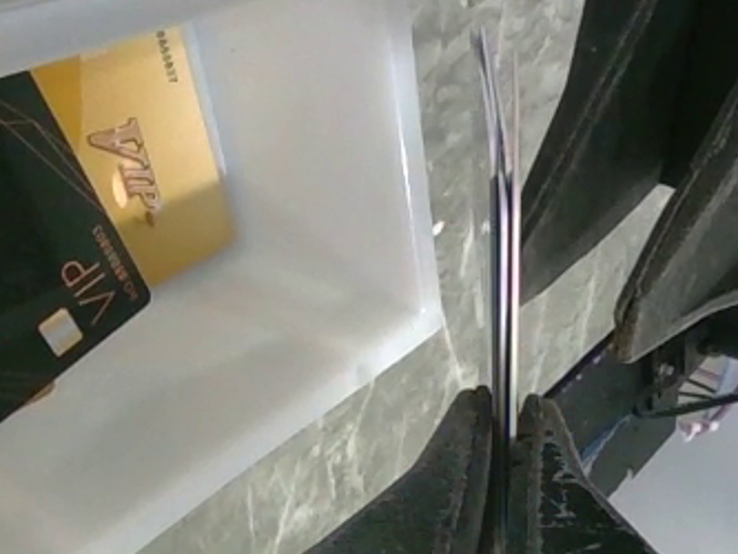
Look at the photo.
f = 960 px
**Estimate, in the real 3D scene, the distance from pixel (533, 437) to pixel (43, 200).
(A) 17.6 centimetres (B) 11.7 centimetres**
(A)

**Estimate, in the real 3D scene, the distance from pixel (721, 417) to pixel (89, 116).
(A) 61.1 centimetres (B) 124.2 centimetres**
(A)

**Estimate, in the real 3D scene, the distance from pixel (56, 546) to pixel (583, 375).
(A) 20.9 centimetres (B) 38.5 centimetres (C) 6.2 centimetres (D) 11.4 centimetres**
(B)

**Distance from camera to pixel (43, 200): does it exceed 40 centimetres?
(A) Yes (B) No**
(B)

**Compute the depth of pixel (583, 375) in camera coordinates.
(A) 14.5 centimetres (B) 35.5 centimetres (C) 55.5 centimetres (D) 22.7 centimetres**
(C)

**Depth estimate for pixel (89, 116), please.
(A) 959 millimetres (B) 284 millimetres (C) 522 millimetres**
(B)

